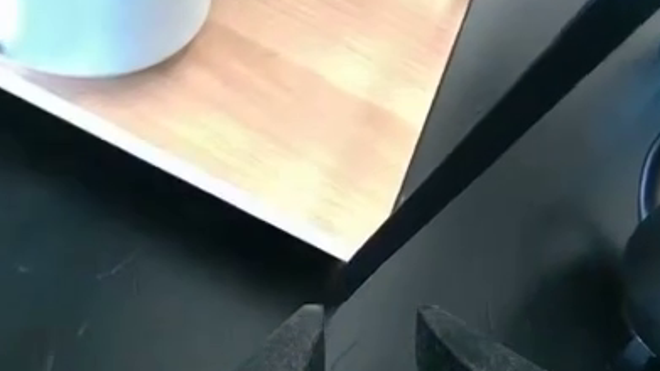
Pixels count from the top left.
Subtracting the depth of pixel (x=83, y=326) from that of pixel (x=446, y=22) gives ten centimetres.
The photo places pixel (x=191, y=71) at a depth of twenty-two centimetres.
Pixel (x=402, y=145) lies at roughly twenty-four centimetres from the camera.
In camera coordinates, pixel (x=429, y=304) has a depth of twenty-six centimetres.
